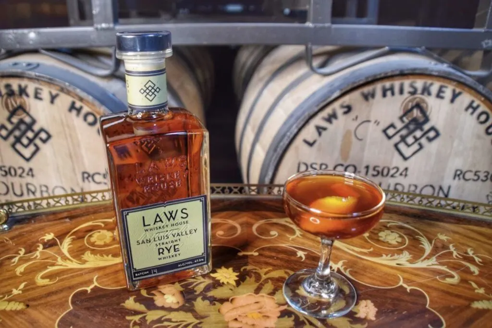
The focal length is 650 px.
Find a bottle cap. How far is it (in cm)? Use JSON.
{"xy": [144, 42], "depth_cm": 53.4}
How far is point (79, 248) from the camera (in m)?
0.66
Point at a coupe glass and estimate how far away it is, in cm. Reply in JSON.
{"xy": [329, 229], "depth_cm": 55.3}
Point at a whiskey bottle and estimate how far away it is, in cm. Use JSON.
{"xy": [157, 171], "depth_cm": 58.1}
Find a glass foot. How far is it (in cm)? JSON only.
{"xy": [320, 294], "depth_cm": 59.6}
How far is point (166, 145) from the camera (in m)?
0.58
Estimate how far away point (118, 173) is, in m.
0.57
